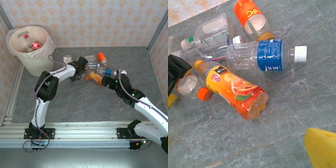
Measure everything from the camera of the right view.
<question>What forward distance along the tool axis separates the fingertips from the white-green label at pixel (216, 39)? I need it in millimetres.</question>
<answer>~314 millimeters.</answer>
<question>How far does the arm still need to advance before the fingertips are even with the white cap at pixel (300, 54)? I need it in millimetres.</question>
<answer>~179 millimeters.</answer>
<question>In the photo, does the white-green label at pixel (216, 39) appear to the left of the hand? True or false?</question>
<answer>True.</answer>
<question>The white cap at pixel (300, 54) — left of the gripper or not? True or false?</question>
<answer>False.</answer>
